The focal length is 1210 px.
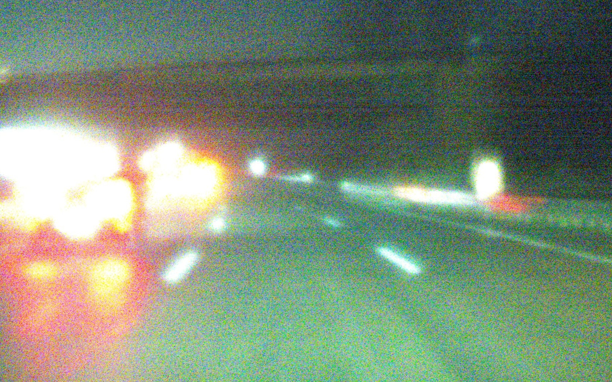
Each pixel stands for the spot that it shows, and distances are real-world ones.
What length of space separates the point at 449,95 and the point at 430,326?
48.9 m

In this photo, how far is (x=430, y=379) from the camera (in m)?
9.06

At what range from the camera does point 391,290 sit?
1615 centimetres

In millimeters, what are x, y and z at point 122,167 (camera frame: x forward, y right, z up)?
(21305, -3229, 408)

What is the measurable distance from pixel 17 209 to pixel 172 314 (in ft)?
27.7

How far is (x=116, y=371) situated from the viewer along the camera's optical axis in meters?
9.60

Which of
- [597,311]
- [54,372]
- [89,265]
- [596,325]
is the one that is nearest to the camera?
[54,372]

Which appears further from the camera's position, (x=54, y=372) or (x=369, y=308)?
(x=369, y=308)

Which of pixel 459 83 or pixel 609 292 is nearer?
pixel 609 292

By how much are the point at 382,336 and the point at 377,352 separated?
0.68m

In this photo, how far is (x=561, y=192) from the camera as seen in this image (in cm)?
4542

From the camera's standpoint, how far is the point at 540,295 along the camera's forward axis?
51.4 ft

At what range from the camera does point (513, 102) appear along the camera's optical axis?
187 feet

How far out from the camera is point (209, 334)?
1163 centimetres

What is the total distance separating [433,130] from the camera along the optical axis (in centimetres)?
6068

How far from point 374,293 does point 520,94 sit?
42.3 meters

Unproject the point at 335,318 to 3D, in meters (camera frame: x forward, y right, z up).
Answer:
(13.02, 0.32, -1.36)

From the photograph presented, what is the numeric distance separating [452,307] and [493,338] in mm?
2844

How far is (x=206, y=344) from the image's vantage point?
11151mm

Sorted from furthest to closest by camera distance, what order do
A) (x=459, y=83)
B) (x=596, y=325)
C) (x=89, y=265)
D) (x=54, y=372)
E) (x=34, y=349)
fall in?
(x=459, y=83), (x=89, y=265), (x=596, y=325), (x=34, y=349), (x=54, y=372)

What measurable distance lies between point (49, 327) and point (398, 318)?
367 centimetres

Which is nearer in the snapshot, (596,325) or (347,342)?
(347,342)

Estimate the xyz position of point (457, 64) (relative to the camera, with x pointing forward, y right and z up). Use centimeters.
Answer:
(5936, 745, 621)
